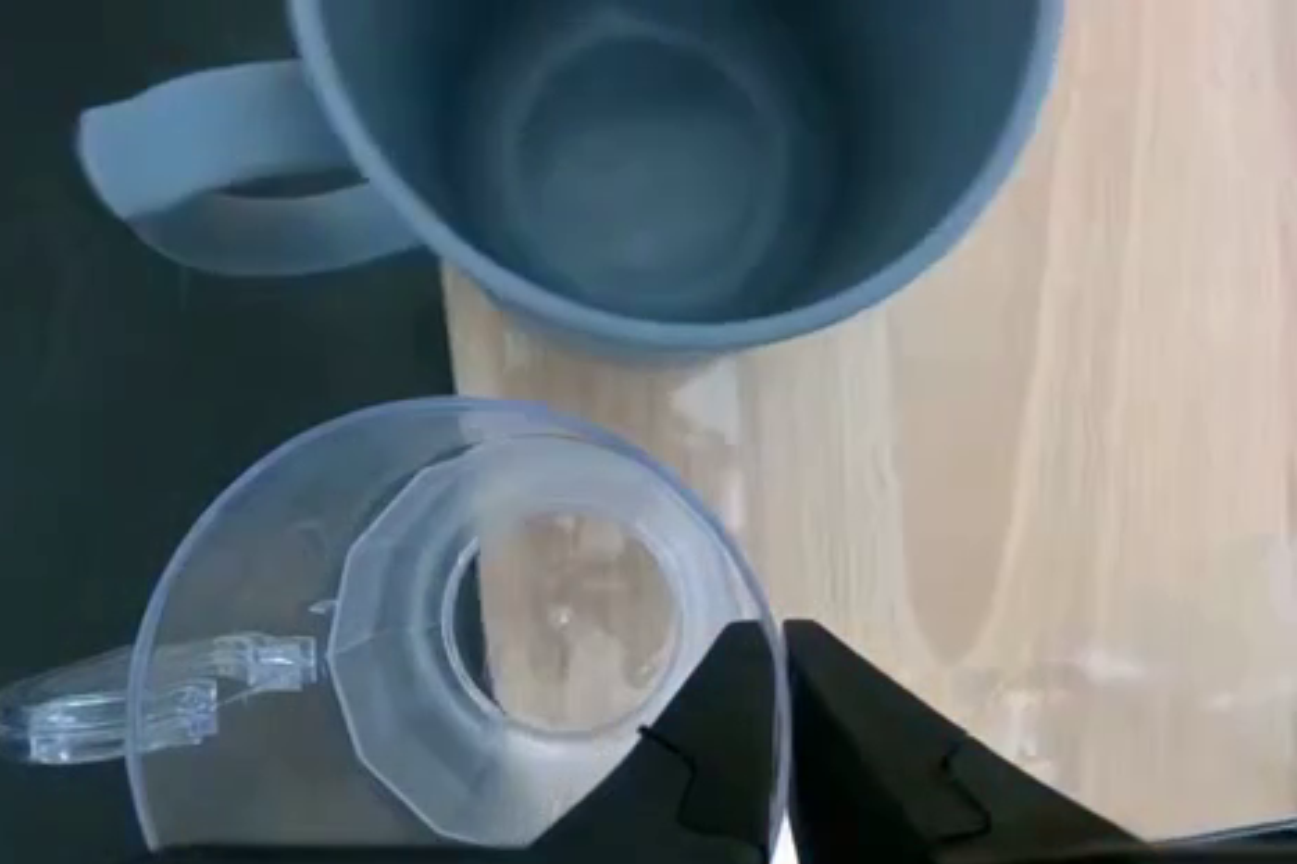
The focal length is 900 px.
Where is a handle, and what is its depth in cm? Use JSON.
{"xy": [220, 129], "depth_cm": 10.8}
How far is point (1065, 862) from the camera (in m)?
0.039
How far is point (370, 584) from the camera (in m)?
0.150
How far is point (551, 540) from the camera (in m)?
0.181
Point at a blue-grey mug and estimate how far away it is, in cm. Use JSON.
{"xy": [690, 168], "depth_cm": 19.0}
